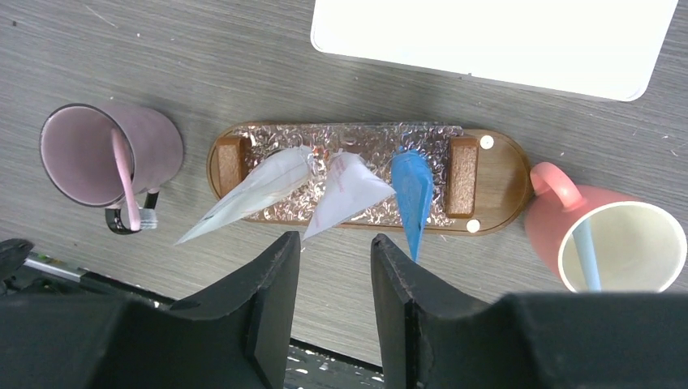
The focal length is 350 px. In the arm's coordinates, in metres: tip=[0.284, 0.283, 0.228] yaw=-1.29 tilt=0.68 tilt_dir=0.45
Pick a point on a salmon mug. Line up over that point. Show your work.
Salmon mug: at (638, 235)
Spot straight below the gripper: (364, 174)
Error right in the image ≈ 0.219 m
Error up in the image ≈ -0.034 m
Image right, in the arm's axes = (cos(yaw), sin(yaw)) = (cos(-1.29), sin(-1.29)) = (0.277, -0.961)
Image up, in the arm's axes = (-sin(yaw), cos(yaw)) = (0.961, 0.277)
Move = error right · image right + error up · image up = 0.219 · (0.277, -0.961) + (-0.034) · (0.961, 0.277) = (0.028, -0.220) m
Goal = tip + move = (0.284, 0.283) + (0.028, -0.220) = (0.312, 0.063) m
Length of the move = √(0.028² + (-0.220)²) = 0.222 m
Lined up before the move (within 0.02 m)? 0.222 ≥ 0.02, so no
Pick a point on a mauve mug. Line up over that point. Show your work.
Mauve mug: at (77, 153)
Spot straight below the gripper: (364, 174)
Error right in the image ≈ -0.263 m
Error up in the image ≈ 0.024 m
Image right, in the arm's axes = (cos(yaw), sin(yaw)) = (cos(-1.29), sin(-1.29)) = (0.277, -0.961)
Image up, in the arm's axes = (-sin(yaw), cos(yaw)) = (0.961, 0.277)
Move = error right · image right + error up · image up = -0.263 · (0.277, -0.961) + 0.024 · (0.961, 0.277) = (-0.050, 0.259) m
Goal = tip + move = (0.284, 0.283) + (-0.050, 0.259) = (0.234, 0.542) m
Length of the move = √((-0.050)² + 0.259²) = 0.264 m
Lined up before the move (within 0.02 m)? 0.264 ≥ 0.02, so no
